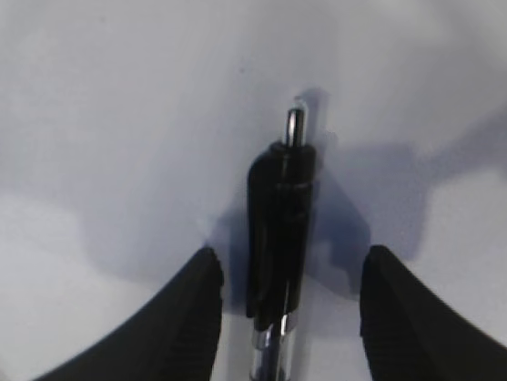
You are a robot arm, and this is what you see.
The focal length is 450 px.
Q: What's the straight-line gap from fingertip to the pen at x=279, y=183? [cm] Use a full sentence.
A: From the end effector fingertips to the pen at x=279, y=183 it is 2.8 cm.
